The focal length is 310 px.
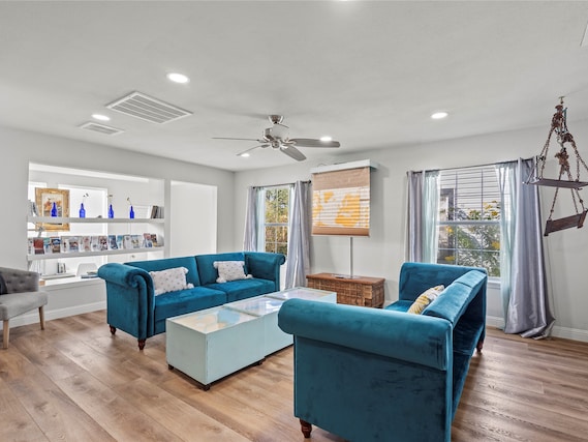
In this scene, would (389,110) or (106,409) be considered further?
(389,110)

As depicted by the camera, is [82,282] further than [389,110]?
Yes

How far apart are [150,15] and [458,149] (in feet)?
12.9

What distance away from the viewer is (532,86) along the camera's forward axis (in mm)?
2616

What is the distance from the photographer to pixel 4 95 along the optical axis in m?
3.04

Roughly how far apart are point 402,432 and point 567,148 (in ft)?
12.4

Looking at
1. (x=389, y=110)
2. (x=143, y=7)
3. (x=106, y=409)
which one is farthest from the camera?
(x=389, y=110)

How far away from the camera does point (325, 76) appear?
2.52m

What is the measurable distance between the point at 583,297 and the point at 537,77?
2589mm

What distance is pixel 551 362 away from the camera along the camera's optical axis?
113 inches

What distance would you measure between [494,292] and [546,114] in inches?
86.3

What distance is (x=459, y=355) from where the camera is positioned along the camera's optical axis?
2.10 metres

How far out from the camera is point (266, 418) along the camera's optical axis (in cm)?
212

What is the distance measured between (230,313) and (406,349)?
2.10m

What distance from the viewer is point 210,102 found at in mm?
3101

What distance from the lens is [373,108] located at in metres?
3.20

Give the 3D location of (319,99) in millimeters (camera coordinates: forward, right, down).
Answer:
(3000, 253, -1166)

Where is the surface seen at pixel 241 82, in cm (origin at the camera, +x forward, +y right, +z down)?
(264, -44, -116)

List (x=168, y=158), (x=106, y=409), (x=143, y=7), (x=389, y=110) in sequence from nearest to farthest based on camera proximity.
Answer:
1. (x=143, y=7)
2. (x=106, y=409)
3. (x=389, y=110)
4. (x=168, y=158)

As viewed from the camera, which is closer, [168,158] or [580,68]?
[580,68]

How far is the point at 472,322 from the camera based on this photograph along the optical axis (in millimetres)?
2927

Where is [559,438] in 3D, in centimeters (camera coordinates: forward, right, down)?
(186, 164, 134)

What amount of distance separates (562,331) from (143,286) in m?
4.71
